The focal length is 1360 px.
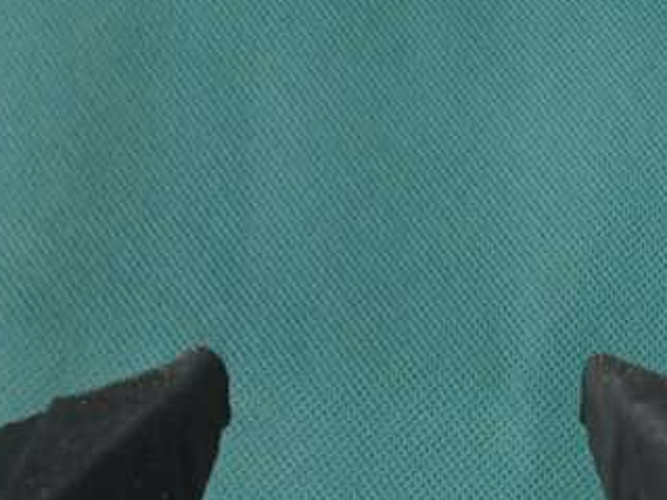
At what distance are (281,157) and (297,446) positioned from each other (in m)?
0.06

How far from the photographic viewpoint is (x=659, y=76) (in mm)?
269

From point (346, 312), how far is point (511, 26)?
0.07 metres

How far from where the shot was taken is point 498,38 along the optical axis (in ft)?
0.89

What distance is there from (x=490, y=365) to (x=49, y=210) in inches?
3.41

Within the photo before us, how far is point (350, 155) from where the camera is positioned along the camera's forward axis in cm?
26.3

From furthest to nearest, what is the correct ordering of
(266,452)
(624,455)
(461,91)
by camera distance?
(461,91)
(266,452)
(624,455)

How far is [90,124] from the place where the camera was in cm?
26.3

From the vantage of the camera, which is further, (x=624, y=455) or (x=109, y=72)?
(x=109, y=72)

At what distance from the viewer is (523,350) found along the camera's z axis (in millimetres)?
251

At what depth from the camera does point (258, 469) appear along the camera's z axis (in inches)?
9.59

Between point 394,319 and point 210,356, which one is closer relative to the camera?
point 210,356

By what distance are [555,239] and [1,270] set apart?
10.3 cm

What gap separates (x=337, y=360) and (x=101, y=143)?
0.06 m

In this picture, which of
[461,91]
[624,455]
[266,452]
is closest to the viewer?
[624,455]

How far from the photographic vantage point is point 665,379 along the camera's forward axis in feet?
0.45

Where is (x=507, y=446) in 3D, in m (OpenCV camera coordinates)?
(0.032, 0.036, 0.246)

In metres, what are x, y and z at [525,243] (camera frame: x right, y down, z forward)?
(0.037, -0.001, 0.258)

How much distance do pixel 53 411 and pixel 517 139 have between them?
0.16 meters

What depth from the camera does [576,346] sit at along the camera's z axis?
25.2 cm

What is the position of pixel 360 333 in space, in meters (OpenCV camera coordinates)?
(0.005, 0.015, 0.252)

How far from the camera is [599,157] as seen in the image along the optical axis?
26.3 centimetres
